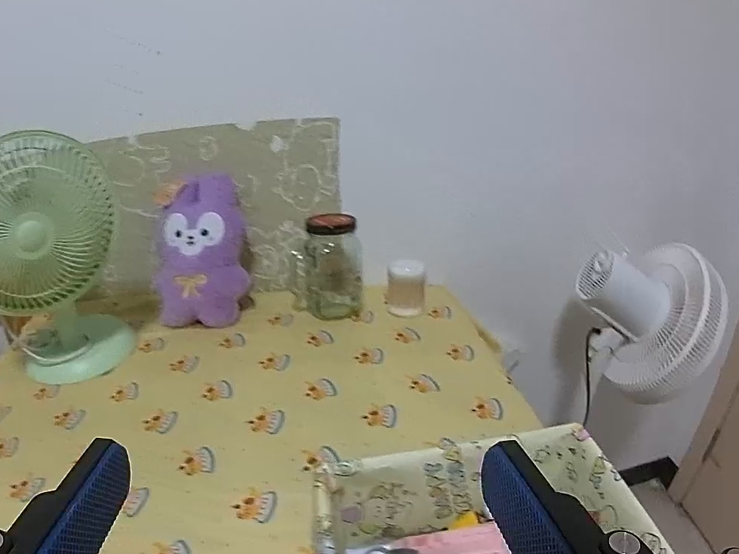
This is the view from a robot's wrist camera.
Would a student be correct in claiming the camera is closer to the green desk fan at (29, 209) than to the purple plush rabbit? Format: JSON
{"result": "yes"}

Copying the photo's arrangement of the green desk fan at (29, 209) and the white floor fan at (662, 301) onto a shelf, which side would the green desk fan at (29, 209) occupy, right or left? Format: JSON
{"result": "left"}

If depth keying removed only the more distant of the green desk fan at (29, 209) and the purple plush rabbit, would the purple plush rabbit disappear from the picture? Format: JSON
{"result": "yes"}

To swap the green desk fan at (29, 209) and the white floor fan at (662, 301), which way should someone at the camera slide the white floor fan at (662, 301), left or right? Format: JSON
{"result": "left"}

